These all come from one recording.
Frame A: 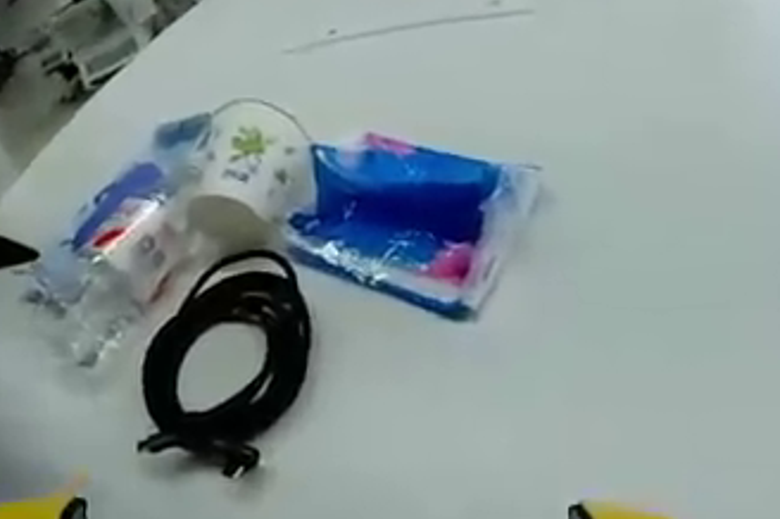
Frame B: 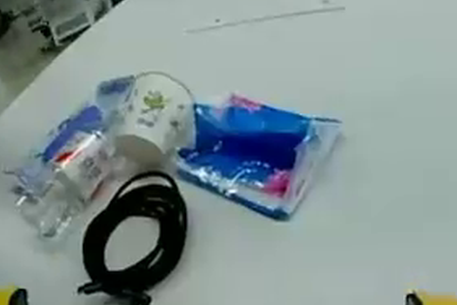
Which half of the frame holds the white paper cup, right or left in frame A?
Left.
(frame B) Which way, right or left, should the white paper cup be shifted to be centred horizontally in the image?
Right.
